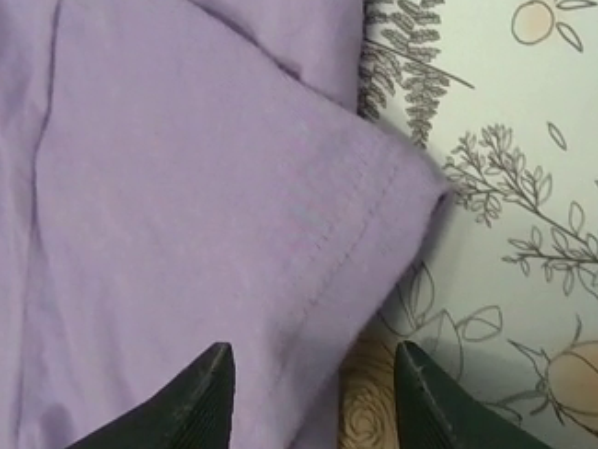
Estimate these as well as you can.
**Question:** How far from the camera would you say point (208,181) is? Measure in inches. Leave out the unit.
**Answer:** 7.4

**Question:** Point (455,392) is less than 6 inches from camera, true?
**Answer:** Yes

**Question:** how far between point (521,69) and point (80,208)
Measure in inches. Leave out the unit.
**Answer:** 6.5

